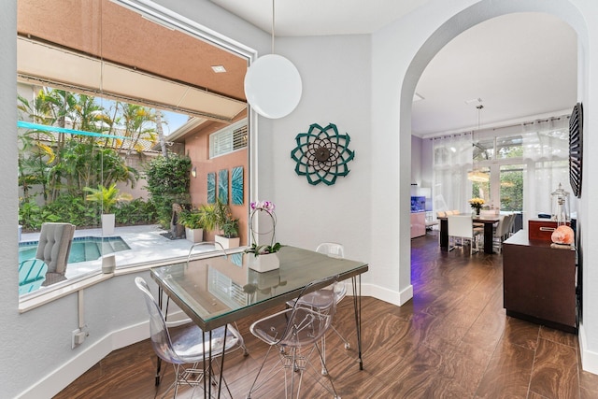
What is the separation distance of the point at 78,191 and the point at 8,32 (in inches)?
39.0

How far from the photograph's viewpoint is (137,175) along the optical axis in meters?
2.45

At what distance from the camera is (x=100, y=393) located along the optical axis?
1649 mm

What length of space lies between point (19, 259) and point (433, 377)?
2.60m

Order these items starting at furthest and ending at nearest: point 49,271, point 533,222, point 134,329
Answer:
point 533,222
point 134,329
point 49,271

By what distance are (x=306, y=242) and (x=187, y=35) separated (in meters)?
2.46

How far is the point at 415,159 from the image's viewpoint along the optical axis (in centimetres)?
821

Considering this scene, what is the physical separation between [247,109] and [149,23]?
44.3 inches

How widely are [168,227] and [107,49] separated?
1.63 m

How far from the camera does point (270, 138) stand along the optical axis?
10.2 ft

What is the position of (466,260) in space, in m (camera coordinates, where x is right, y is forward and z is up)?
(3.06, 4.93, -1.11)

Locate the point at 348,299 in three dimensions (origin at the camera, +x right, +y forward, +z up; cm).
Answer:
(57, 312, -116)

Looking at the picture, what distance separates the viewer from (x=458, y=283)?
3.63 m

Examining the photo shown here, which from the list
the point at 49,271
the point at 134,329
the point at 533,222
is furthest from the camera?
the point at 533,222

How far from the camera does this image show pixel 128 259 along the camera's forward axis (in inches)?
91.1

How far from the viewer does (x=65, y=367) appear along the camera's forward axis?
5.56 feet

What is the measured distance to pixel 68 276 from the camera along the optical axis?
1.86 meters

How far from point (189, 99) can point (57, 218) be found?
5.06 feet

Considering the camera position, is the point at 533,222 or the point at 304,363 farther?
the point at 533,222

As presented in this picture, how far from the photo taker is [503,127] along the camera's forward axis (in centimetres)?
693

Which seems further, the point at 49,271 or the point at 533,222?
the point at 533,222

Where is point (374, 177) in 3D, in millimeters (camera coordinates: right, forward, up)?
(883, 3168, 263)

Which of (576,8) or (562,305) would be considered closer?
(576,8)
